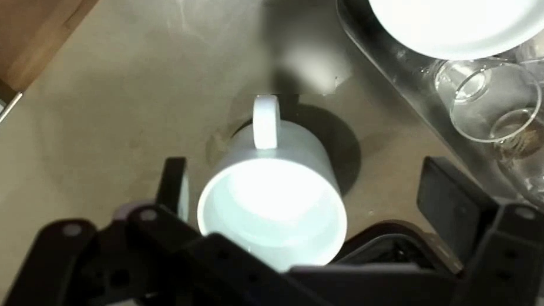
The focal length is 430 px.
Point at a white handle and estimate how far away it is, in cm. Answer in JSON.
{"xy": [266, 110], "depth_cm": 24.6}
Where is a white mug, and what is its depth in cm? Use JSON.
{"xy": [271, 203], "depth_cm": 26.8}
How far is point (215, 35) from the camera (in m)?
0.285
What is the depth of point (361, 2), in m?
0.377
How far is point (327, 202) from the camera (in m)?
0.253
